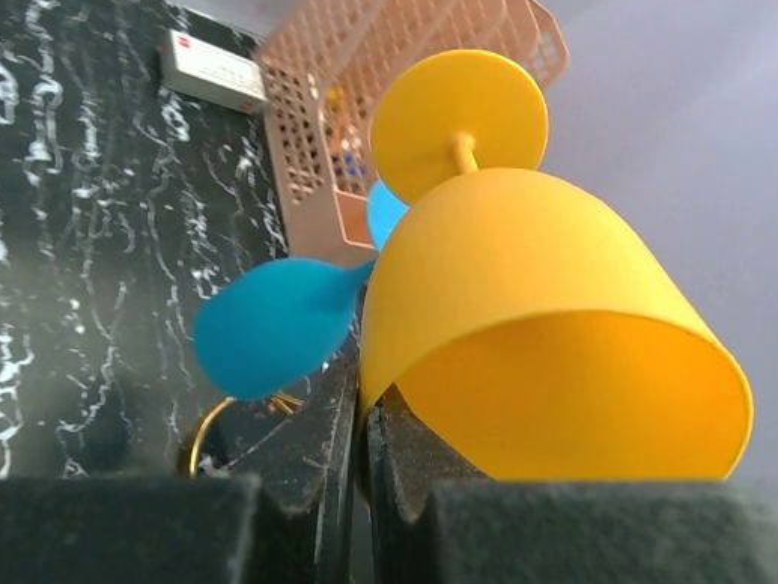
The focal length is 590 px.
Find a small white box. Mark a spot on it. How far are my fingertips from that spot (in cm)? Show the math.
Where the fingertips would meet: pixel (361, 376), depth ≈ 14.9 cm
Small white box: pixel (203, 71), depth ≈ 64.2 cm
Ahead = object depth - fingertip depth = 64.2 - 14.9 = 49.3 cm
Right of the fingertips ≈ -17.8 cm
Down from the fingertips ≈ -27.0 cm
Total distance = sqrt(ahead^2 + right^2 + down^2) = sqrt(49.3^2 + (-17.8)^2 + (-27.0)^2) = 59.0 cm
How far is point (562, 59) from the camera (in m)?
0.80
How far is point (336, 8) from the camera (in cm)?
65.9
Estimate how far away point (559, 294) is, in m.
0.10
